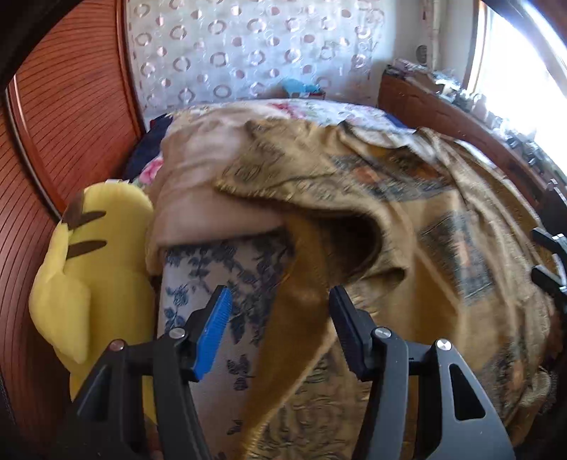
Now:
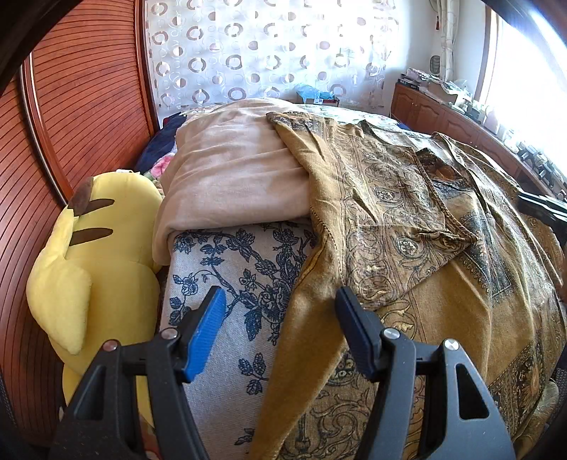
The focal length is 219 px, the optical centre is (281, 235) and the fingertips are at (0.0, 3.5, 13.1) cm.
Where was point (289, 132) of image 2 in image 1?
[267, 142]
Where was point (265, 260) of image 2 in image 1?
[247, 270]
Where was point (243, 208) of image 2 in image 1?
[225, 222]
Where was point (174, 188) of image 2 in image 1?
[161, 204]
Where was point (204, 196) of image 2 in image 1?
[189, 212]
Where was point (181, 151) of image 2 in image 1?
[165, 165]
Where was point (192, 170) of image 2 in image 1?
[176, 185]
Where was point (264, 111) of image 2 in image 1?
[244, 119]
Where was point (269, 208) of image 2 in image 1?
[249, 221]
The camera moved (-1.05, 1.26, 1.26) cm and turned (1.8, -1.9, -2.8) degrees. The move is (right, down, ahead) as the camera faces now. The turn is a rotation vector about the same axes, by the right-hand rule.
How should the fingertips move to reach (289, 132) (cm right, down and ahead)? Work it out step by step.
In image 1: (267, 142)
Lens distortion: small
With the camera's turn undone = (267, 142) rotated by (-1.8, 1.9, 2.8) degrees = (279, 150)
Disparity in y = 150 - 132 = 18 px
Pixels from centre = 150 - 235 = -85 px
Depth = (focal length · move down - pixels from centre · move ahead) / disparity = (219 · 1.26 - (-85) · 1.26) / 18 = (275.94 - (-107.1)) / 18 = 383.04 / 18 = 21.3 cm
Right of the camera ≈ 0.8 cm
Down from the camera ≈ -10.8 cm
From the fingertips = (right, down, depth) - fingertips = (0.8, -10.8, 21.3) - (0.0, 3.5, 13.1) = (0.8, -14.3, 8.2) cm
Between the fingers? no
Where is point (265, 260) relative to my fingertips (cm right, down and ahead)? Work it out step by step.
In image 1: (247, 270)
Lens distortion: too large to triangulate
Depth by eye ≈ 14.0 cm
Right of the camera = (x - centre x) · depth / focal length = (265 - 281) · 14.0 / 219 = -1.0 cm
Down from the camera = (y - centre y) · depth / focal length = (260 - 235) · 14.0 / 219 = 1.6 cm
From the fingertips = (right, down, depth) - fingertips = (-1.0, 1.6, 14.0) - (0.0, 3.5, 13.1) = (-1.0, -1.9, 0.9) cm
Between the fingers? maybe
